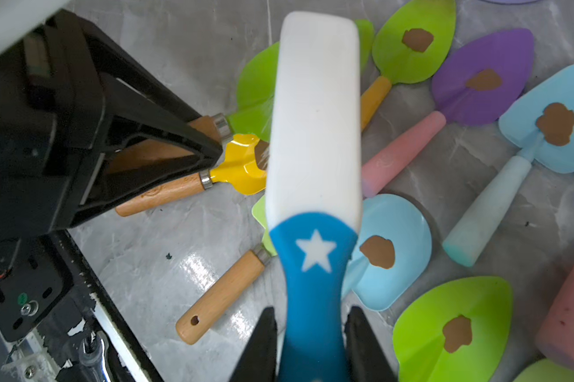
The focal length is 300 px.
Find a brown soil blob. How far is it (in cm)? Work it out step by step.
Pixel: (555, 123)
Edges: (546, 141), (567, 109)
Size in the image = √((567 - 546)² + (141 - 109)²) = 38 px
True size ≈ 3.2 cm
Depth = focal length × true size / size in the image = 300 × 3.2 / 38 = 25.3 cm
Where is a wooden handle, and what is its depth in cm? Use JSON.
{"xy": [223, 293], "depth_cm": 24.3}
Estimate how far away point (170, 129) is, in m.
0.136
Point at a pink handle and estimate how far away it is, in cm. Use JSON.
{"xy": [564, 335], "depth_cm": 20.0}
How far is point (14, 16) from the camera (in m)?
0.088
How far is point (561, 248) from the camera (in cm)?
24.3
